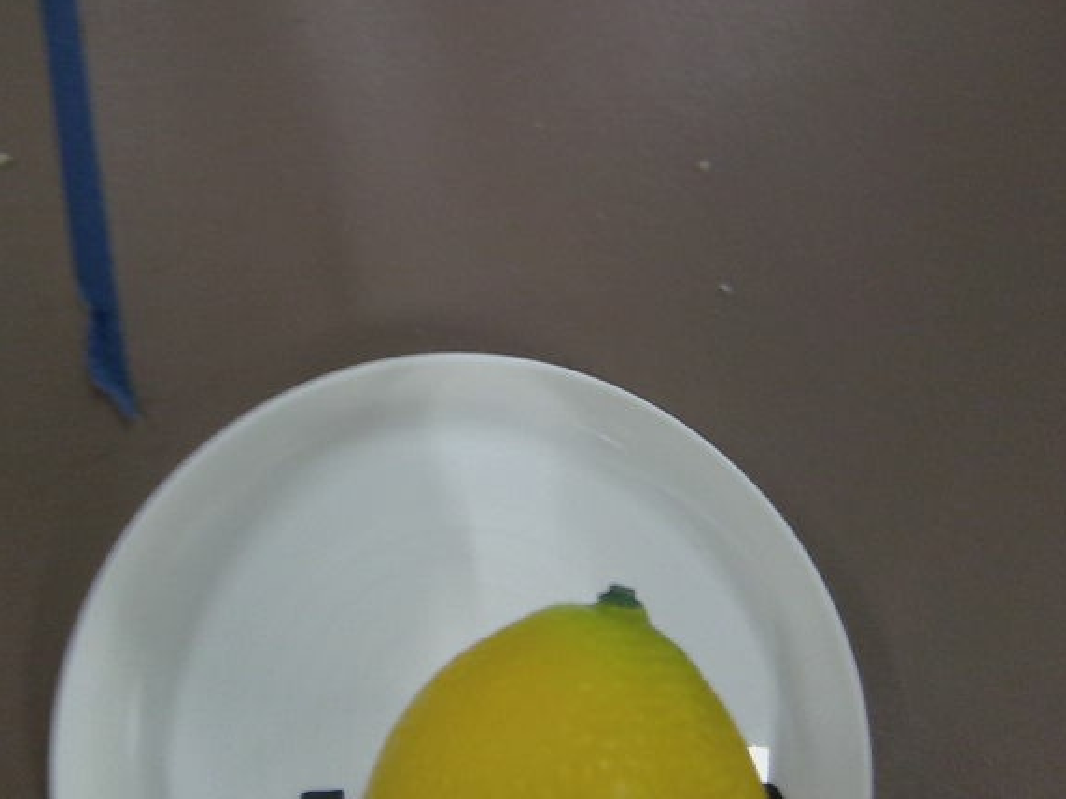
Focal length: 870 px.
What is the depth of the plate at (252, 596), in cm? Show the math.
Actual span ≈ 18.4 cm
Edges: (98, 575), (818, 575)
Span in pixels = 818 - 98 = 720 px
Distance from the camera = focal length * actual span / span in pixels = 870 * 18.4 / 720 = 22.2 cm
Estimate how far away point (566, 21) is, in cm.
25.4
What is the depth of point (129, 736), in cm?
21.4
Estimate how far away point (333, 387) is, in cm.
22.6
